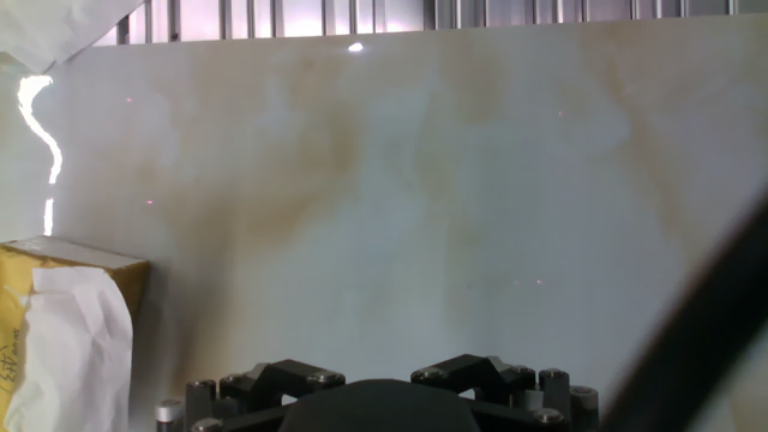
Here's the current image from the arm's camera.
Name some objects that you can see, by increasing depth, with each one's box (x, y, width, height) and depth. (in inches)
1. white crumpled paper: [5, 268, 128, 164], 14.3 in
2. yellow cardboard box: [0, 236, 149, 196], 14.3 in
3. white crumpled paper: [0, 0, 143, 73], 16.5 in

